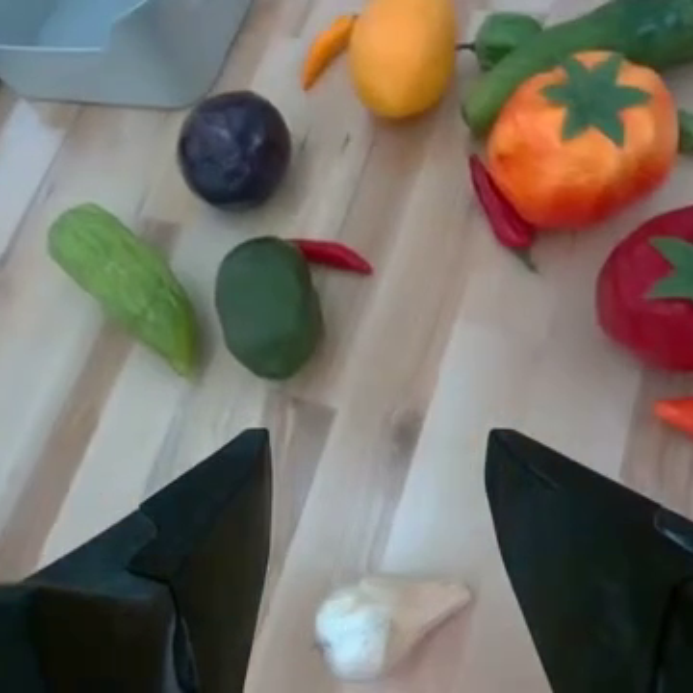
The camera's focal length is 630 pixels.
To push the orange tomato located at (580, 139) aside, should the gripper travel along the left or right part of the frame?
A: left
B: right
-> B
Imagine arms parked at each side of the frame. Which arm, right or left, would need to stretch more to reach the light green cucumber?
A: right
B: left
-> A
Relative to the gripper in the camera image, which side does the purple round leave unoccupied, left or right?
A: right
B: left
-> A
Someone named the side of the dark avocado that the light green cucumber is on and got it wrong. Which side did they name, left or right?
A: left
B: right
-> B
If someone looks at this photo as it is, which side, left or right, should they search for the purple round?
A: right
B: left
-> B
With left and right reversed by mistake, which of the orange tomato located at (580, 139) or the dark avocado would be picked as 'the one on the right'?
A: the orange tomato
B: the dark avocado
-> B
